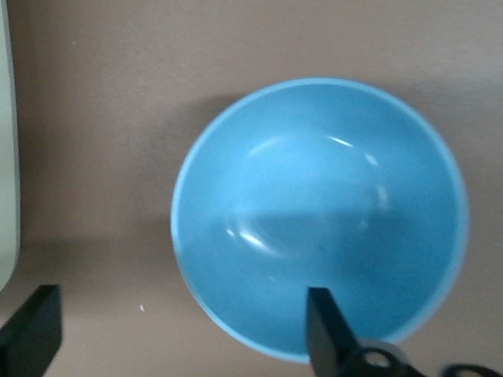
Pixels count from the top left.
How far ahead, along the approach direction, is the blue bowl at pixel <320, 182> from the gripper fingers? Reply in plain English. Approximately 9 centimetres.
lateral offset of the blue bowl at pixel <320, 182> from the gripper fingers? Reply in plain English. I'd say 7 centimetres right.
Up or down, in the image from the gripper's camera, to point the fingers at the blue bowl at pixel <320, 182>? Reply in plain English. Up, in the camera frame.
